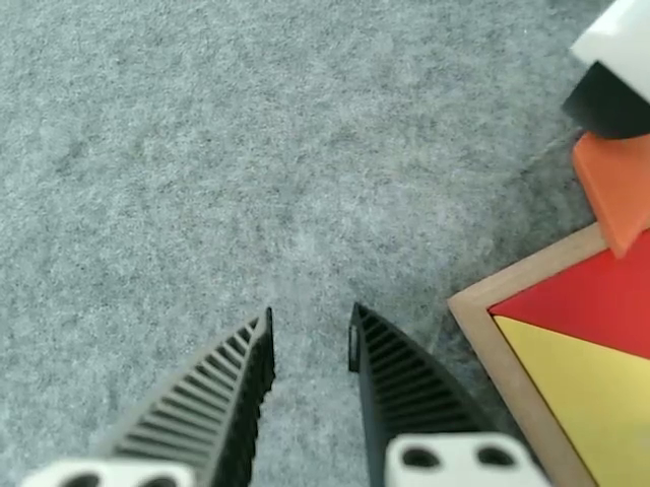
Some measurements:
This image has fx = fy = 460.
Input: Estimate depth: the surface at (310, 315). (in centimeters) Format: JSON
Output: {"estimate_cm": 17.4}
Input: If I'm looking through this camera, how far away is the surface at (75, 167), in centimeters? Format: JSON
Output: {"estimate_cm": 21.7}
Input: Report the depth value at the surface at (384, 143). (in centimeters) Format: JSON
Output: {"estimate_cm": 18.4}
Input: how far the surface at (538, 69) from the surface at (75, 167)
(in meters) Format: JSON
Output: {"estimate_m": 0.206}
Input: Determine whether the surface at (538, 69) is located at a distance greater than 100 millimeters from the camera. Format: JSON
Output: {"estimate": true}
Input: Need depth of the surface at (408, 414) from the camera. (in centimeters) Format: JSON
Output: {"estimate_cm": 8.6}
